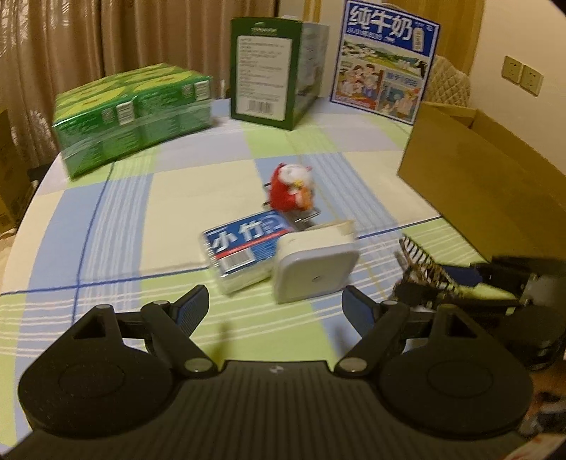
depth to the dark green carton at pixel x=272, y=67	38.5 centimetres.
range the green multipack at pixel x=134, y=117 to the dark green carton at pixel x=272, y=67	23.6 centimetres.
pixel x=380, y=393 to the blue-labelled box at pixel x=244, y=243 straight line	18.5 centimetres.
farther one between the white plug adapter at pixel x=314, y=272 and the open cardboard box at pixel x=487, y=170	The open cardboard box.
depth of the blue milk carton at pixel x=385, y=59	48.9 centimetres.
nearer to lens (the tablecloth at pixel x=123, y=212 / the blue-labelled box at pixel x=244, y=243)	The blue-labelled box.
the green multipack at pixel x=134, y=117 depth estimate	33.0 centimetres.
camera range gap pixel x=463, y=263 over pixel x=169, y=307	16.2 centimetres.
